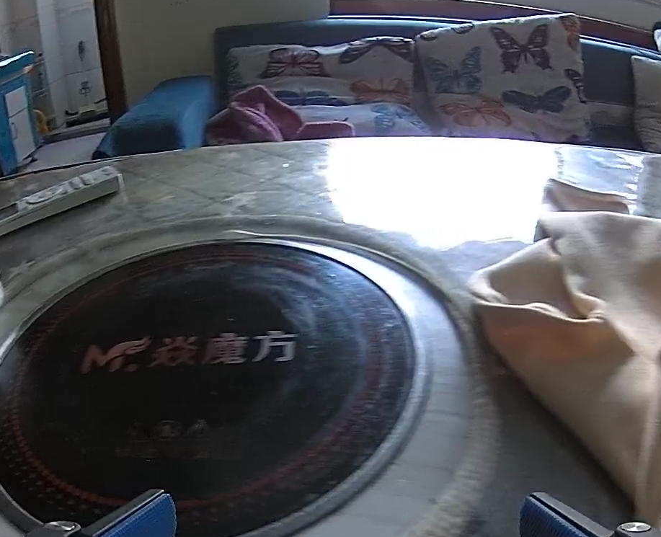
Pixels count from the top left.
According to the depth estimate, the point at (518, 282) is 279mm from the camera.
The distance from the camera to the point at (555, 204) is 378mm.
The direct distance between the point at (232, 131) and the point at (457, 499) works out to 1358mm.
